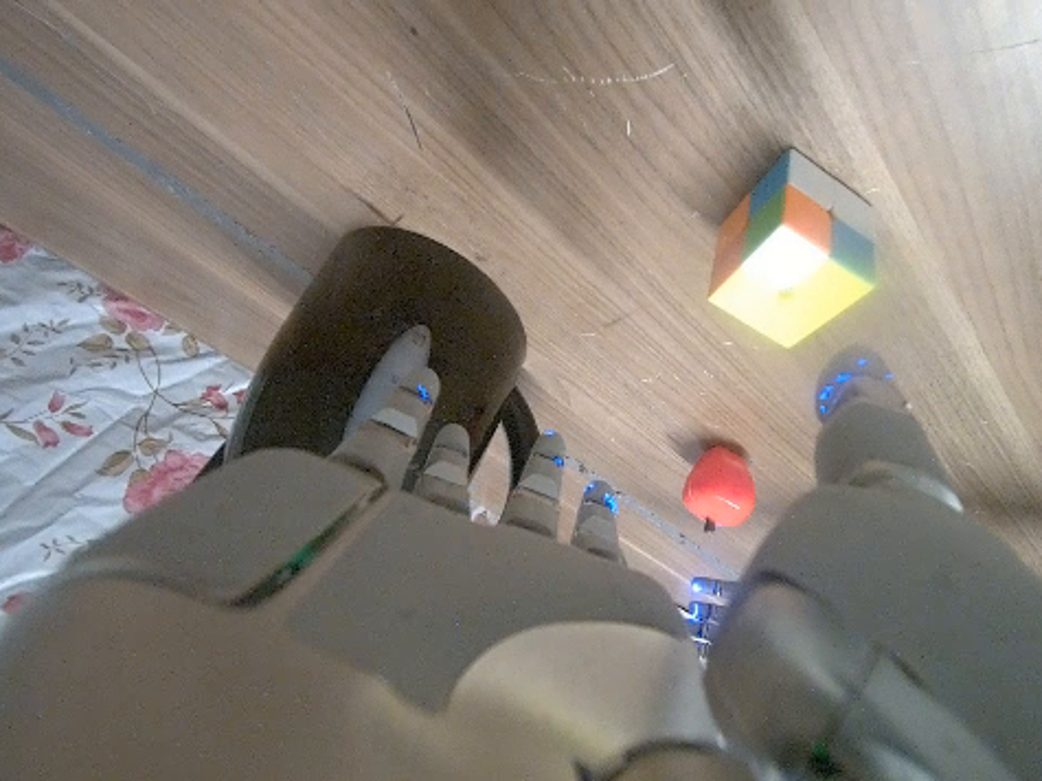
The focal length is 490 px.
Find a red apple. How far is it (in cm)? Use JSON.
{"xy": [718, 479], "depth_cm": 39.2}
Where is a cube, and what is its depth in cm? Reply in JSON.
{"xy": [795, 246], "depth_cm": 19.3}
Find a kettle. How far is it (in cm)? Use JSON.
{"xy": [374, 347], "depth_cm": 28.0}
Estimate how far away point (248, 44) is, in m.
0.247
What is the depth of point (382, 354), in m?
0.279
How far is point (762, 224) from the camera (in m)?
0.204
